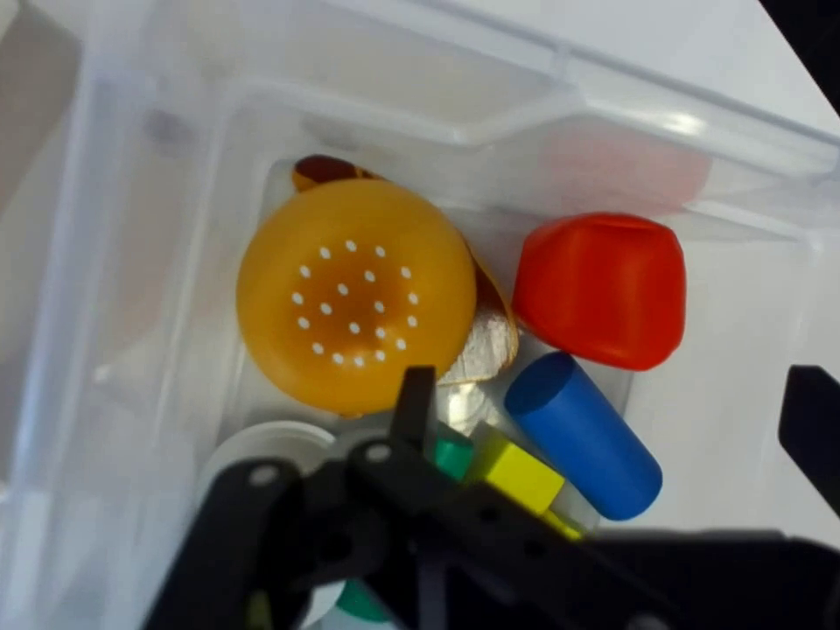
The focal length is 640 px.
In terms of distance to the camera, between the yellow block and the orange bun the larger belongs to the yellow block.
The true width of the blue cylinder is 0.029 metres.
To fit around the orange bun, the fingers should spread 0.068 metres.
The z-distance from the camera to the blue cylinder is 0.218 metres.
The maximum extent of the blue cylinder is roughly 0.067 metres.
